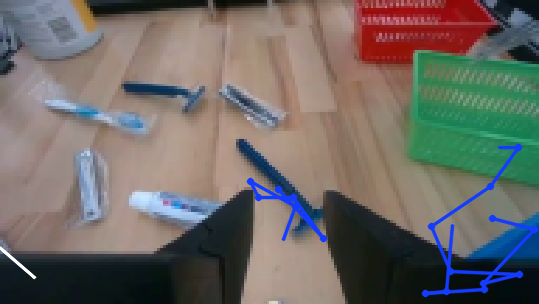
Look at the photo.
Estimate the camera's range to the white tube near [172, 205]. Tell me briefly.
I'd estimate 21.8 cm.

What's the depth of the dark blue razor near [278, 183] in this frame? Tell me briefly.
I'd estimate 23.9 cm.

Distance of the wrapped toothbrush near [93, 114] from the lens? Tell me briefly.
The depth is 30.9 cm.

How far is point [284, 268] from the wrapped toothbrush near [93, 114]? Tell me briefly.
Just about 26.9 cm.

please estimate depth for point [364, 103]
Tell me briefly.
It's 31.6 cm away.

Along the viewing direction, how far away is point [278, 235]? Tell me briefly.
That's 22.1 cm.

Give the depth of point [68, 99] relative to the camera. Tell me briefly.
Around 34.5 cm.

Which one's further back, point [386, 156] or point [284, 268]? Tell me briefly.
It would be point [386, 156].

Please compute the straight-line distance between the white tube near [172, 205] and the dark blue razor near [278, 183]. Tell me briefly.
Straight line: 8.8 cm.

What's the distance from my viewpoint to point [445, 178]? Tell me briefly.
Around 24.7 cm.

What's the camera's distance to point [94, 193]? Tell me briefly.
Around 24.4 cm.

